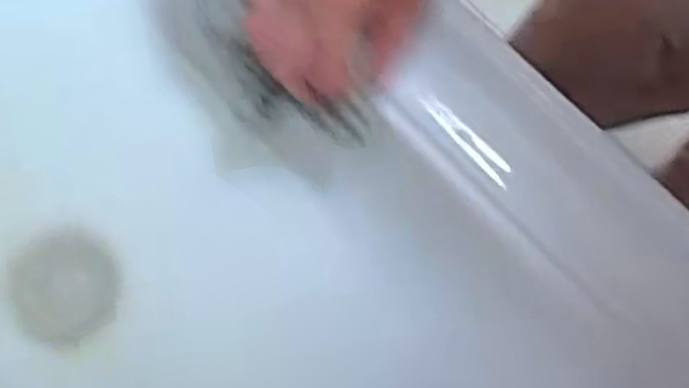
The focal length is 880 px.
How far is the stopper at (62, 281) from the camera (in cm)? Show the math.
Edge pixels: (65, 228), (64, 349)
Real size ≈ 7.9 cm
Size in pixels = √((65 - 64)² + (349 - 228)²) = 121 px
Depth = focal length · real size / size in pixels = 880 · 7.9 / 121 = 57.5 cm
